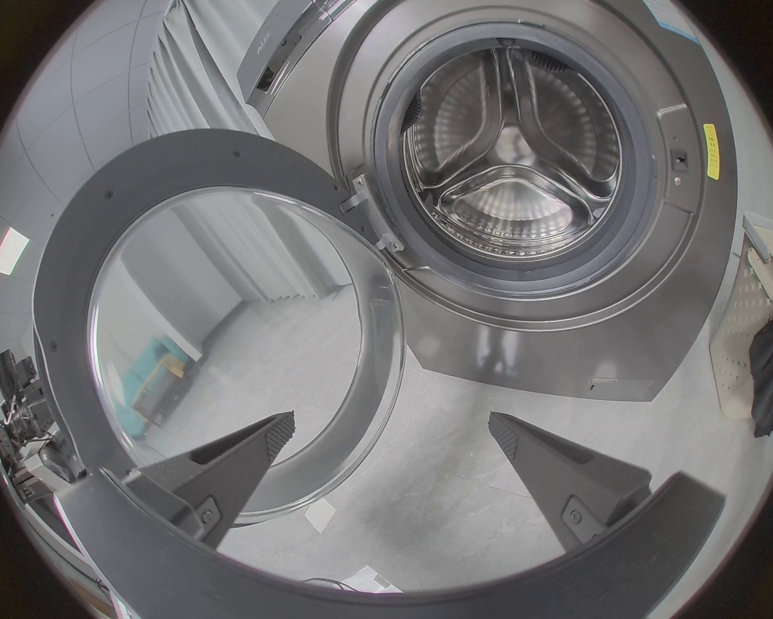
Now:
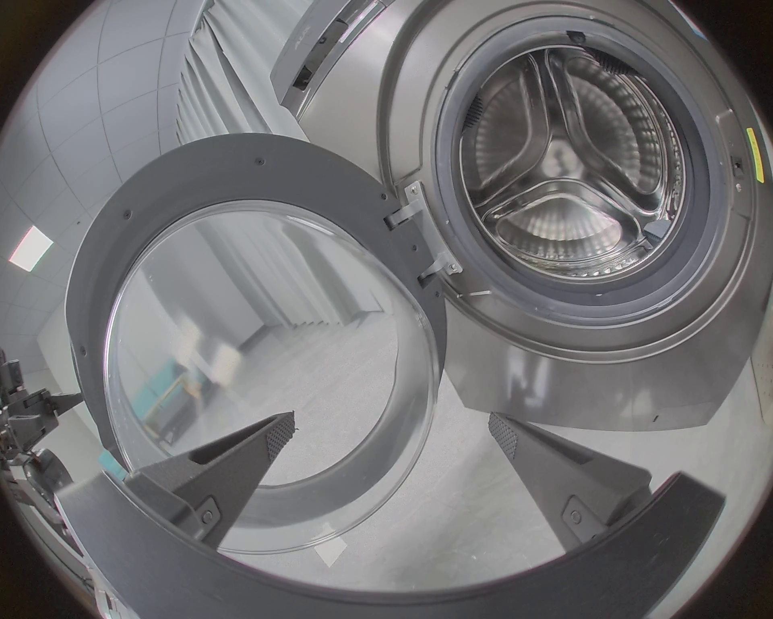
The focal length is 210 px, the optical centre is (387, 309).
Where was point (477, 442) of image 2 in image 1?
[433, 399]
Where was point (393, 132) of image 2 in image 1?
[344, 129]
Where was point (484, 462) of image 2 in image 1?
[439, 415]
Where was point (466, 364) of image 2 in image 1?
[419, 329]
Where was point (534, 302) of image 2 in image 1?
[465, 276]
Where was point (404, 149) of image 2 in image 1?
[350, 145]
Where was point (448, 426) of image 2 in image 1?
[411, 386]
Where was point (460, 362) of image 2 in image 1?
[414, 328]
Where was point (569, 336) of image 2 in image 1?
[495, 307]
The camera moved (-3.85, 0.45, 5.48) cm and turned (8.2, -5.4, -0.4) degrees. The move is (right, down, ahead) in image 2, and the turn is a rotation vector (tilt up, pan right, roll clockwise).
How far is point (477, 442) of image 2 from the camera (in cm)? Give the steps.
Same point in image 1: (433, 399)
Lens distortion: too large to triangulate
Depth ~ 42.3 cm
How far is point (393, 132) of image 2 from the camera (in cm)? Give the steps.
Same point in image 1: (344, 129)
Lens distortion: too large to triangulate
Depth ~ 19.5 cm
